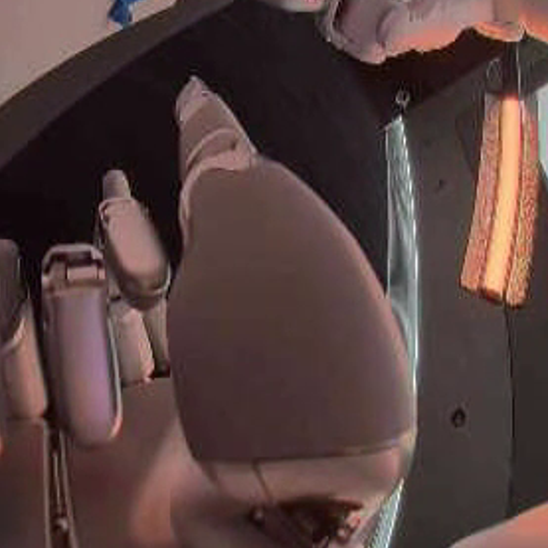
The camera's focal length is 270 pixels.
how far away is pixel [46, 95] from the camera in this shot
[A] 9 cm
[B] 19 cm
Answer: B
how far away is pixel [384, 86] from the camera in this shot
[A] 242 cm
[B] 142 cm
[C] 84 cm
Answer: A
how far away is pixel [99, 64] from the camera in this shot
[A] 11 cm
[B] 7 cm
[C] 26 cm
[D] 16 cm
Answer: C
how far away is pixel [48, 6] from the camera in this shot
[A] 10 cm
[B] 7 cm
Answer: A
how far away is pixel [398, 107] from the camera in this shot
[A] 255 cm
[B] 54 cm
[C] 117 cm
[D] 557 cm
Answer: A
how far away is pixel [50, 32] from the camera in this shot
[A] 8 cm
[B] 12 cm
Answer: B
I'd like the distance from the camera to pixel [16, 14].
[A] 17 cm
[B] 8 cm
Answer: B
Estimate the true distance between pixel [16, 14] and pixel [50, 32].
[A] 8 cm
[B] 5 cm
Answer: B
